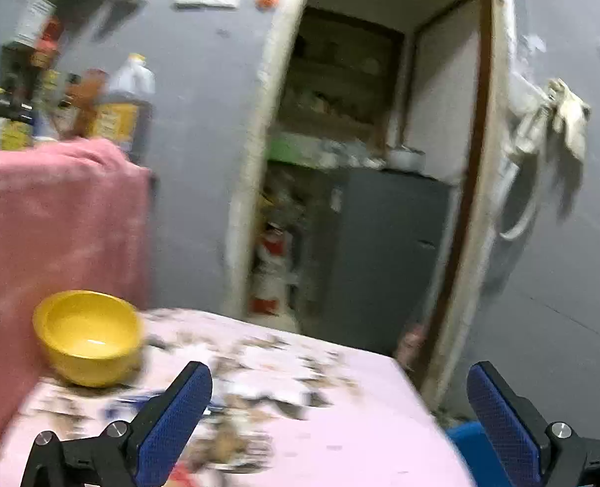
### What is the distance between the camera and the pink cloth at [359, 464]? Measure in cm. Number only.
22.1

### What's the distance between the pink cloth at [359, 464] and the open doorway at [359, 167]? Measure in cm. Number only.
100.6

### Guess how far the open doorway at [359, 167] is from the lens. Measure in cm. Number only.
108.6

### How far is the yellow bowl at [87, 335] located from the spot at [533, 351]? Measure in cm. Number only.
102.9

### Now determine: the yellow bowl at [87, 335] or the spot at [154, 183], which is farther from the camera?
spot at [154, 183]

